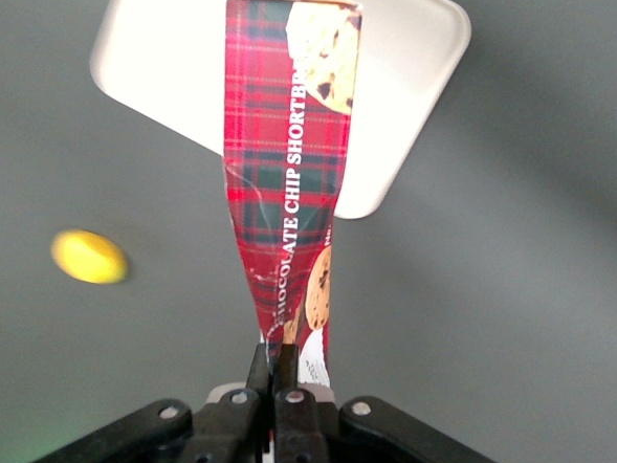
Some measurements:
Question: What's the z-distance of the spot at pixel [153, 308] from the camera?
Answer: Somewhere near 54.3 centimeters.

Question: The tray at pixel [153, 46] from the spot at pixel [233, 162], distance?
Answer: Somewhere around 42.2 centimeters.

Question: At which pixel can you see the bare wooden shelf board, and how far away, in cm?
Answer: I don't see a bare wooden shelf board.

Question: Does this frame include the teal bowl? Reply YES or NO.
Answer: NO

